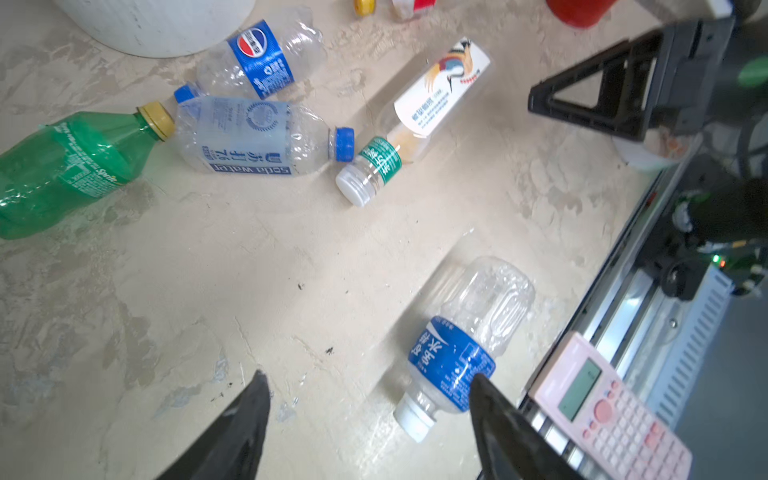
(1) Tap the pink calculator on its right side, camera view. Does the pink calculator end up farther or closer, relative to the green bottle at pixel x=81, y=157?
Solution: closer
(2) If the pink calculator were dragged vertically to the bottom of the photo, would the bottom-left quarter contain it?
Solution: no
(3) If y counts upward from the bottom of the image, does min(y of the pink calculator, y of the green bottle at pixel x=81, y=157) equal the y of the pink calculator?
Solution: yes
